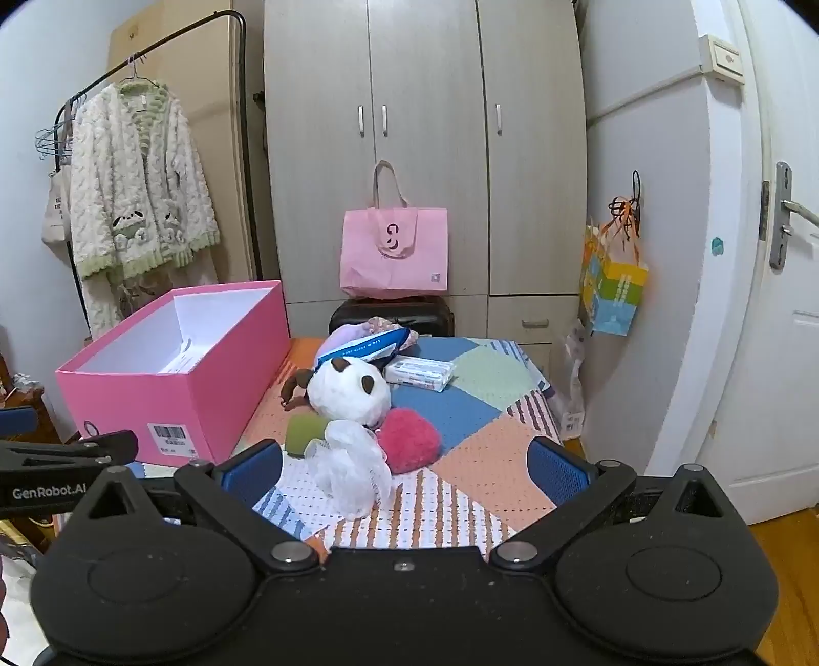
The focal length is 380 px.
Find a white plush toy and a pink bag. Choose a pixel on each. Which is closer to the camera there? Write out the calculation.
White plush toy: pixel (345, 387), depth ≈ 35.8 cm
Pink bag: pixel (393, 250), depth ≈ 108.4 cm
Comparison: 35.8 < 108.4
Closer: white plush toy
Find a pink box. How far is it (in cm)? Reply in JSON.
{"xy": [209, 368], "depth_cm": 32.3}
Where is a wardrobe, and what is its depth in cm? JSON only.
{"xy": [467, 93], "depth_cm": 96.7}
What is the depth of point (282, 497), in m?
0.307
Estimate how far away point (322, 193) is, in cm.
112.2
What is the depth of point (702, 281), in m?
0.558
